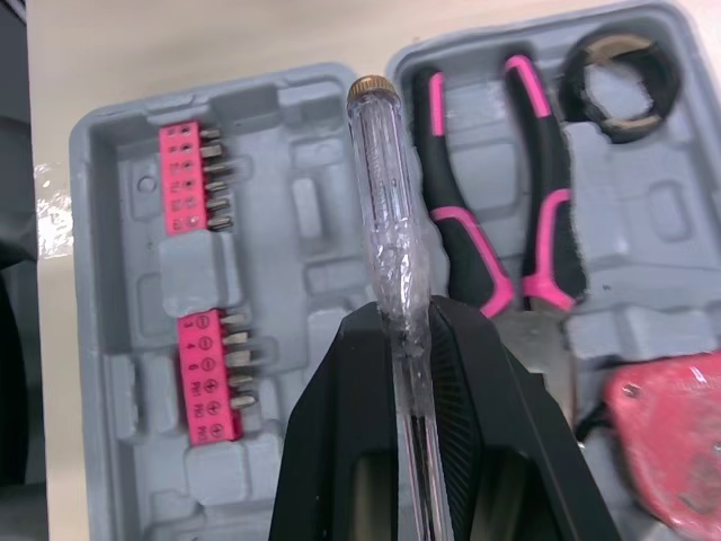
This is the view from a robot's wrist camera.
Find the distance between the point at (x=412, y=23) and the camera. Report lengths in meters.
about 0.199 m
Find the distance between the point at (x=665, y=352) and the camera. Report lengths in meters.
about 0.152 m
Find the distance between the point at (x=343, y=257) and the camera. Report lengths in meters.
about 0.169 m
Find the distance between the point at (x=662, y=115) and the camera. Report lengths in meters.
about 0.172 m
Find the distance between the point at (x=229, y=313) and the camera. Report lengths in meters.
about 0.168 m
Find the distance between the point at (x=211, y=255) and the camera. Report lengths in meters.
about 0.166 m
